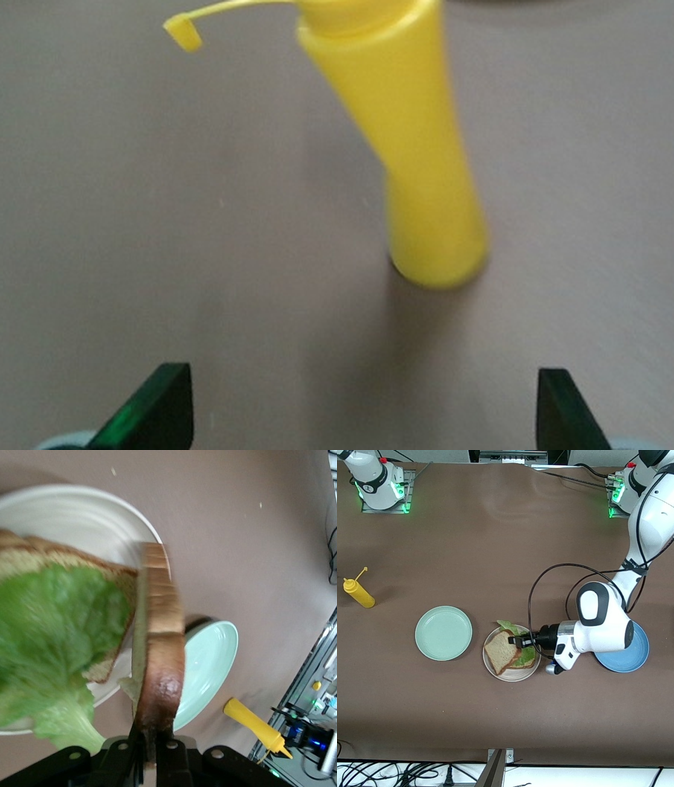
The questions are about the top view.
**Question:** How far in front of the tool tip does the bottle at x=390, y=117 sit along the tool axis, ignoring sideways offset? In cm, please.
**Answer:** 3.7

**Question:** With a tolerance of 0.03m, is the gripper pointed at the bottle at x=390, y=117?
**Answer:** no

